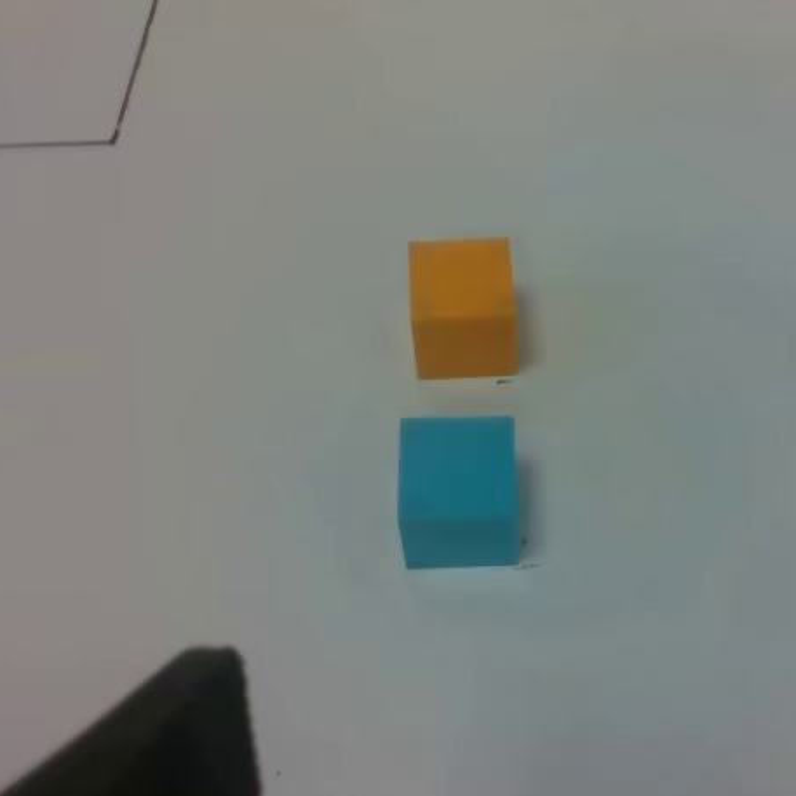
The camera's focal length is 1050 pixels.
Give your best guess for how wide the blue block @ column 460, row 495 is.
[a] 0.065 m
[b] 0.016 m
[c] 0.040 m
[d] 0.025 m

[c] 0.040 m

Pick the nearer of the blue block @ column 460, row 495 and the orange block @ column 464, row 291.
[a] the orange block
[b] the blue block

[b] the blue block

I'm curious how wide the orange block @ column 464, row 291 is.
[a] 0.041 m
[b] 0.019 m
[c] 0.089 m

[a] 0.041 m

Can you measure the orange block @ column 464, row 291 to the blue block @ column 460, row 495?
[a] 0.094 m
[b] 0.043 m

[a] 0.094 m

